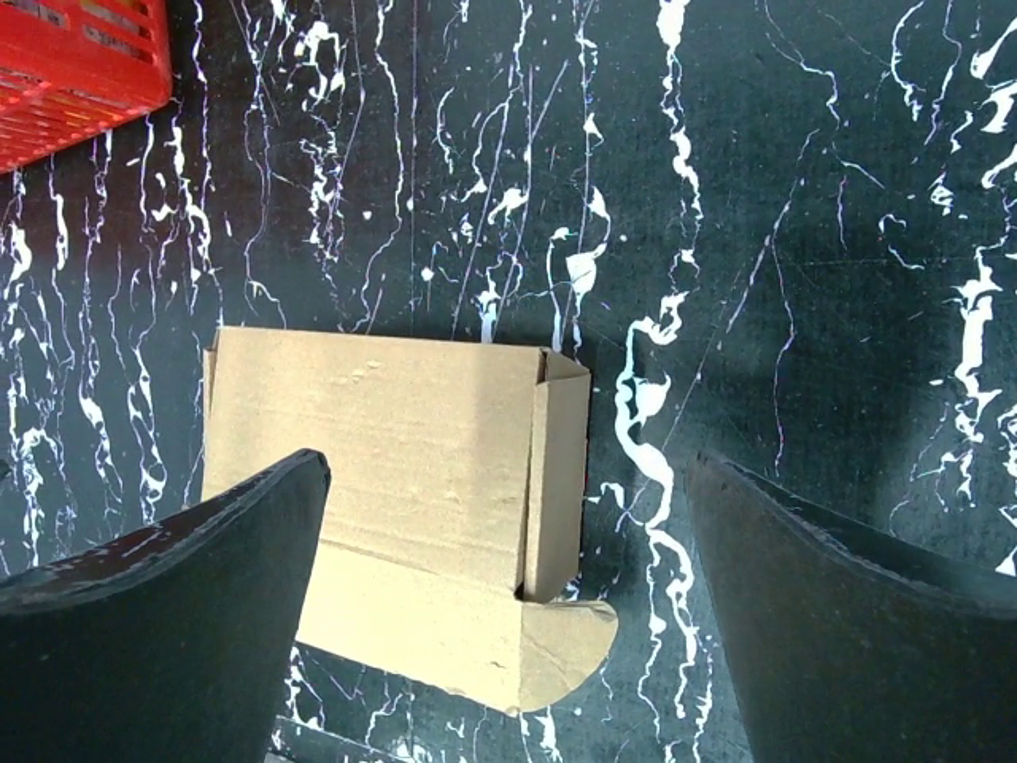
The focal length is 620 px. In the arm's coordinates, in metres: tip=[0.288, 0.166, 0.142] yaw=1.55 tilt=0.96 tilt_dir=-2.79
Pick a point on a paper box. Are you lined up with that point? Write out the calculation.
Paper box: at (453, 441)
Going straight down, the gripper lands at: (650, 432)
Error right in the image ~ -0.062 m
Error up in the image ~ 0.000 m
Image right, in the arm's axes = (cos(yaw), sin(yaw)) = (cos(1.55), sin(1.55)) = (0.021, 1.000)
Image up, in the arm's axes = (-sin(yaw), cos(yaw)) = (-1.000, 0.021)
Move = error right * image right + error up * image up = -0.062 * (0.021, 1.000) + 0.000 * (-1.000, 0.021) = (-0.001, -0.062) m
Goal = tip + move = (0.288, 0.166) + (-0.001, -0.062) = (0.287, 0.104) m
Length of the move = sqrt((-0.001)**2 + (-0.062)**2) = 0.062 m
Lined up (within 0.02 m)? 0.062 >= 0.02, so no
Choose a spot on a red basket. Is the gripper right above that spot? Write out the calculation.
Red basket: at (83, 62)
Going straight down, the gripper lands at: (650, 432)
Error right in the image ~ -0.272 m
Error up in the image ~ 0.188 m
Image right, in the arm's axes = (cos(yaw), sin(yaw)) = (cos(1.55), sin(1.55)) = (0.021, 1.000)
Image up, in the arm's axes = (-sin(yaw), cos(yaw)) = (-1.000, 0.021)
Move = error right * image right + error up * image up = -0.272 * (0.021, 1.000) + 0.188 * (-1.000, 0.021) = (-0.194, -0.268) m
Goal = tip + move = (0.288, 0.166) + (-0.194, -0.268) = (0.094, -0.102) m
Length of the move = sqrt((-0.194)**2 + (-0.268)**2) = 0.331 m
Lined up (within 0.02 m)? 0.331 >= 0.02, so no
